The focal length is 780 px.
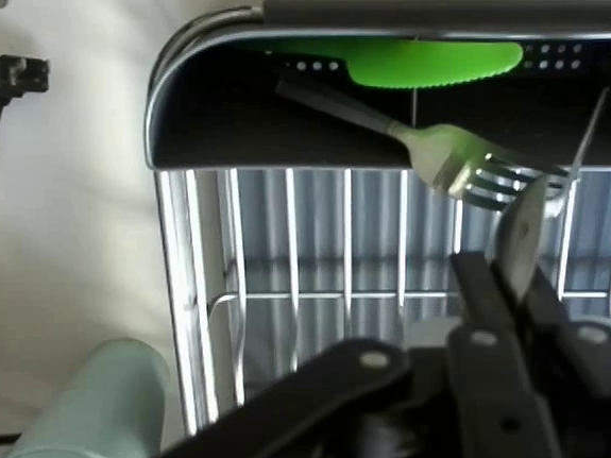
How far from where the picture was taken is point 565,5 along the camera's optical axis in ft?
1.002

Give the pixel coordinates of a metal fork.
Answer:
(454,158)

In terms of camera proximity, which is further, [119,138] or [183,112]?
[119,138]

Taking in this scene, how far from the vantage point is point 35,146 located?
47.3 cm

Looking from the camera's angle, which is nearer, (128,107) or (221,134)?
(221,134)

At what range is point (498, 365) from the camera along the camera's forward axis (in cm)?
11.7

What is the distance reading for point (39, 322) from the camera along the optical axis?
0.524 metres

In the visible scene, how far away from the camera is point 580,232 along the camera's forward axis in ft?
1.420

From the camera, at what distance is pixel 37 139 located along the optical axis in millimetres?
471

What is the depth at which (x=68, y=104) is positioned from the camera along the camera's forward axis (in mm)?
461

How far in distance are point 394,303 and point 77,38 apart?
23.5 centimetres

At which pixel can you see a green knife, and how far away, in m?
[434,64], 0.279 m

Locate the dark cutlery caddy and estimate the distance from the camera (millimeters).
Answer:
(528, 13), 298 millimeters

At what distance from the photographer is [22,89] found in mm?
435

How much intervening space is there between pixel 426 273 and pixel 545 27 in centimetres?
19.4

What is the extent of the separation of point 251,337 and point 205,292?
46 millimetres

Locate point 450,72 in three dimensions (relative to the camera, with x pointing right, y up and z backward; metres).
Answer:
(0.051, 0.056, -0.273)

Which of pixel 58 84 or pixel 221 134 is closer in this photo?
pixel 221 134

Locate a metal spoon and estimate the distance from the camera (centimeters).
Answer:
(525, 240), 15.8 centimeters

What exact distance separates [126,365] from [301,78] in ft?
0.803

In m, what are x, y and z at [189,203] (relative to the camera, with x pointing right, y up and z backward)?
(-0.057, 0.013, -0.389)
